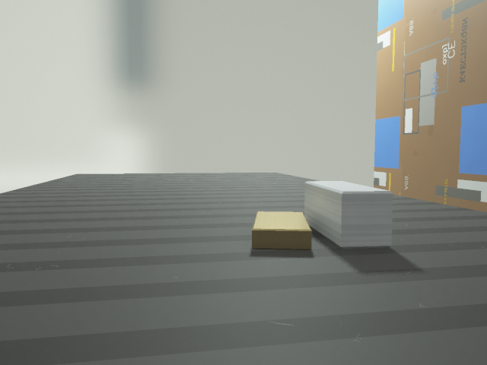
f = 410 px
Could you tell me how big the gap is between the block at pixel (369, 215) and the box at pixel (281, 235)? 5 mm
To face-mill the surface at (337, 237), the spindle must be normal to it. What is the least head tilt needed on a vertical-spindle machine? 90 deg
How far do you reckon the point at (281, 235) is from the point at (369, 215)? 52 mm
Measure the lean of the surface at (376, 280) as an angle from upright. 90 deg
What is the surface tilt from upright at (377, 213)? 0 deg
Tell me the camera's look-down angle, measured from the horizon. 4 deg
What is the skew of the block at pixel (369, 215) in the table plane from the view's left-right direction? 84 deg
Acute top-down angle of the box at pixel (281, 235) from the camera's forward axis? 4 deg
